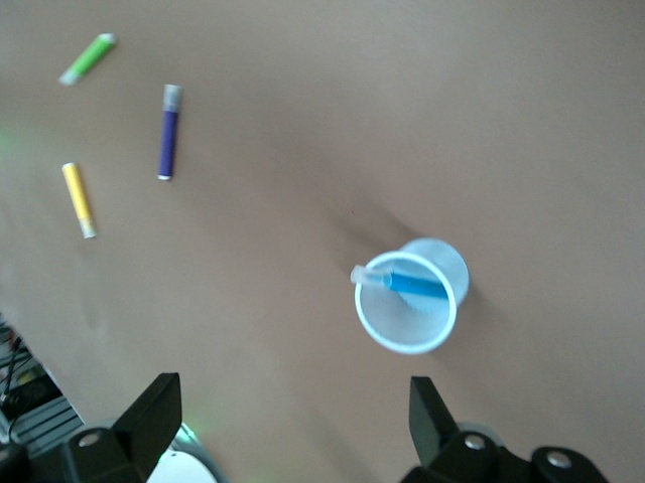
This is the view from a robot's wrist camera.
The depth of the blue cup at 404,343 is 350 millimeters.
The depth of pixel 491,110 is 363 millimeters.
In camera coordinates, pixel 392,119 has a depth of 408 millimeters.
